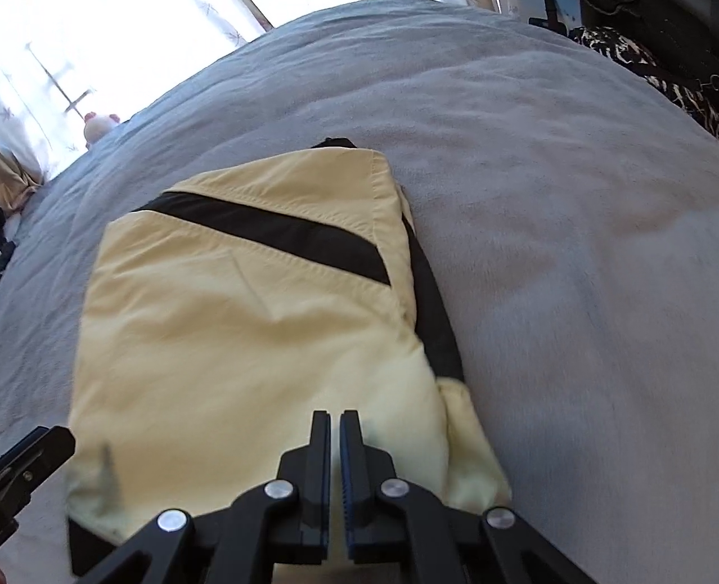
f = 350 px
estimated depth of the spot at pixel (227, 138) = 42 centimeters.
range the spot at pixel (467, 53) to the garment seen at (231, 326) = 49 centimeters.
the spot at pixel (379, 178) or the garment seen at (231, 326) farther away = The spot at pixel (379, 178).
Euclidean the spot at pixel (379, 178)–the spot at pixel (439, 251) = 7 centimeters.
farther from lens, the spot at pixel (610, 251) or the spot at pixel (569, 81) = The spot at pixel (569, 81).
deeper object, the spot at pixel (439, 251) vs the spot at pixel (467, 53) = The spot at pixel (467, 53).
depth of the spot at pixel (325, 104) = 39 centimeters.
